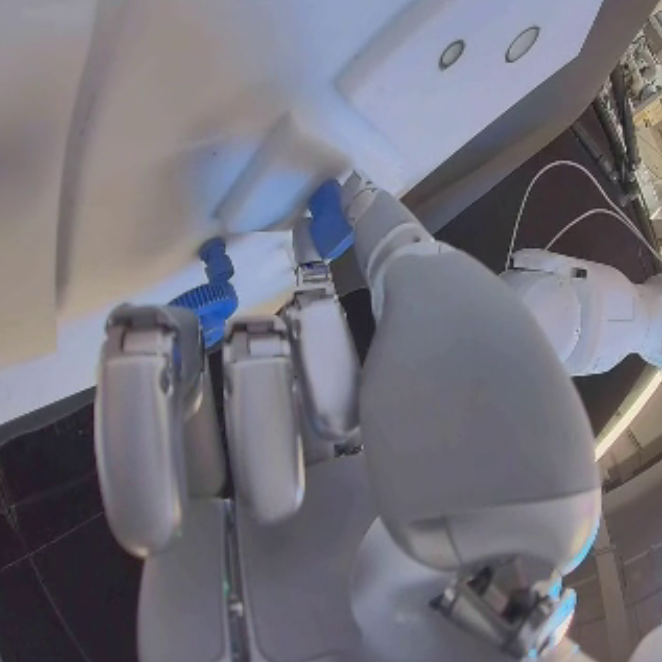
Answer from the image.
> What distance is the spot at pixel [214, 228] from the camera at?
About 0.124 m.
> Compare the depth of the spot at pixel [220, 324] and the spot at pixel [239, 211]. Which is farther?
The spot at pixel [220, 324].
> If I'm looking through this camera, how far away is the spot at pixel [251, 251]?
About 0.170 m.
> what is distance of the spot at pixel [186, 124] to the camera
About 0.067 m.
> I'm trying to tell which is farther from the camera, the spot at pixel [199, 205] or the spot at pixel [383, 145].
The spot at pixel [383, 145].
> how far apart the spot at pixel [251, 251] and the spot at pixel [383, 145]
About 0.093 m.
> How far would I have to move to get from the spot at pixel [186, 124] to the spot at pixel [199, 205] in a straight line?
About 0.038 m.
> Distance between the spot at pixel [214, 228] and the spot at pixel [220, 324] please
About 0.062 m.
